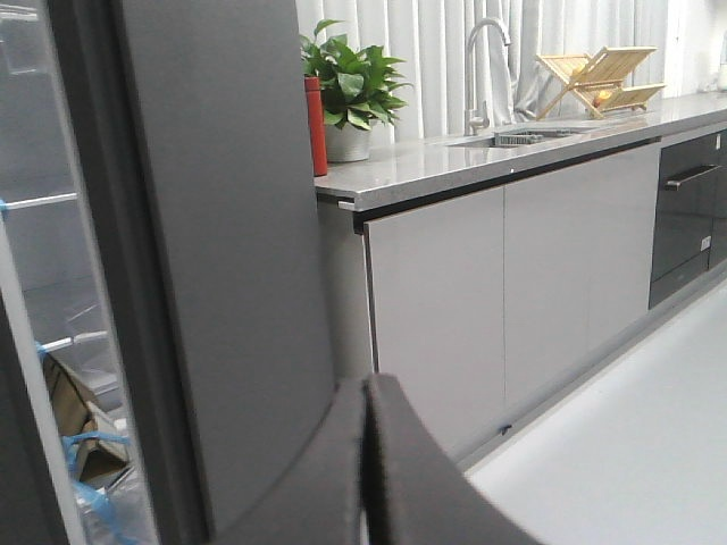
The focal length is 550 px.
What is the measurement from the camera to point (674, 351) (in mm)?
2215

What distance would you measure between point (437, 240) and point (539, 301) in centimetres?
53.8

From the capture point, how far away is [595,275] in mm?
1933

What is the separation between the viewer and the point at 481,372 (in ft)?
5.01

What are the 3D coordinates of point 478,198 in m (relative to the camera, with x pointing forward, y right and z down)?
(1.396, 0.278, -0.157)

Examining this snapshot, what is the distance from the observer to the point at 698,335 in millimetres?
2339

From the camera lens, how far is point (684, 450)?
1.70m

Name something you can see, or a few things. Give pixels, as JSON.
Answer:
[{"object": "red cylindrical container", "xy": [315, 124]}, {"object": "wooden dish rack", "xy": [596, 74]}, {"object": "chrome tap", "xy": [474, 118]}, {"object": "green potted plant", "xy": [348, 86]}]

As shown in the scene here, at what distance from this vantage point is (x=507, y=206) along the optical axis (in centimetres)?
146.9

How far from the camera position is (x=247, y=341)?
857mm

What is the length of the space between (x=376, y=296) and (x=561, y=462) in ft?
2.89

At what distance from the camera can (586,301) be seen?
1915 mm

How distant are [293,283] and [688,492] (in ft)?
4.31

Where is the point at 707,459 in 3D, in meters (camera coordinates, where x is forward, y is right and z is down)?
(1.660, 1.004, 0.588)

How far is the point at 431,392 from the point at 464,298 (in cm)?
25.1

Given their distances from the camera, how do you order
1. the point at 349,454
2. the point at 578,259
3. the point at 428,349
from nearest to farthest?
1. the point at 349,454
2. the point at 428,349
3. the point at 578,259

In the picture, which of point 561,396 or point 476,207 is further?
point 561,396

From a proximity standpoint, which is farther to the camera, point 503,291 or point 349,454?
point 503,291
